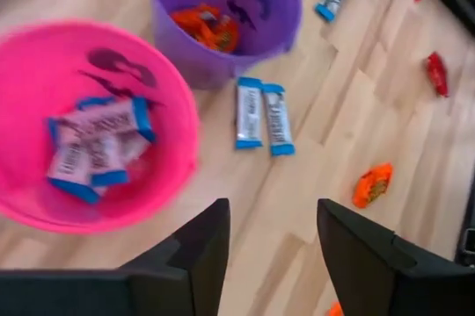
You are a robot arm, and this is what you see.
### What about the pink basket seen at (x=18, y=65), within 0.3 metres of the jaw tips?
[A] No
[B] Yes
[B]

### What about the purple bucket seen at (x=230, y=36), within 0.7 metres of the jaw tips?
[A] No
[B] Yes
[B]

